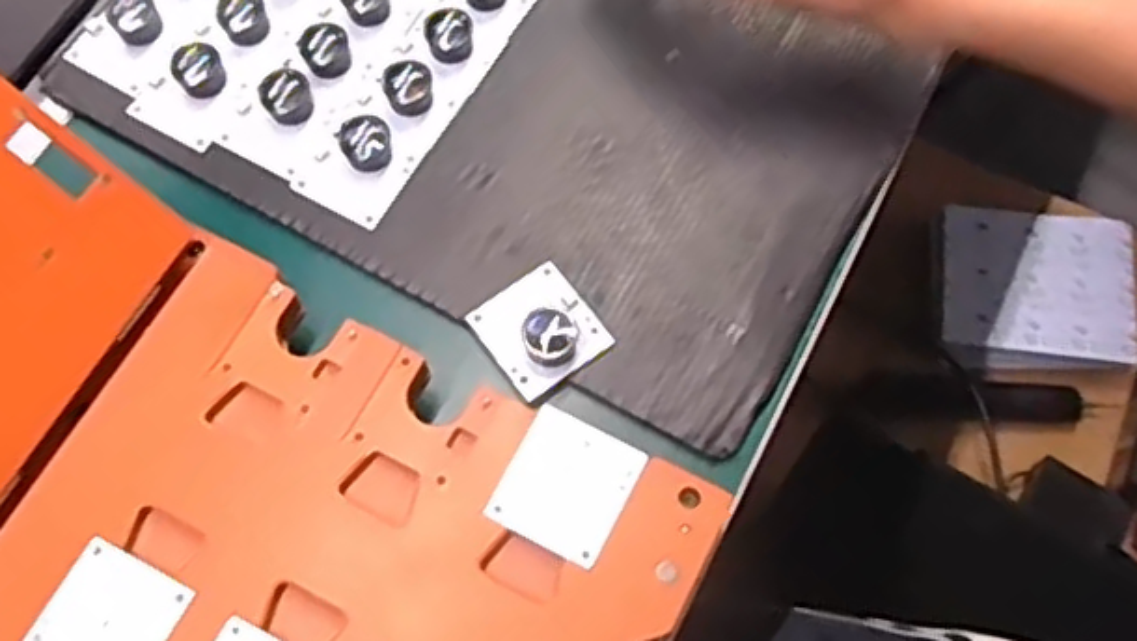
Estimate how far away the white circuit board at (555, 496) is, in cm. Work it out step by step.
Endpoints: (596, 428), (535, 544)
Physical size ~ 4.8 cm
Size in the image = sqrt((596 - 535)**2 + (544 - 428)**2) = 131 px
Focal length ~ 1070 px
Distance from the camera = focal length * physical size / size in the image = 1070 * 4.8 / 131 = 39.2 cm
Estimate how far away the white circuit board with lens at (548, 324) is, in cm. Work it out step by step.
Endpoints: (510, 283), (576, 371)
Physical size ~ 4.6 cm
Size in the image = sqrt((576 - 510)**2 + (371 - 283)**2) = 110 px
Distance from the camera = focal length * physical size / size in the image = 1070 * 4.6 / 110 = 44.7 cm
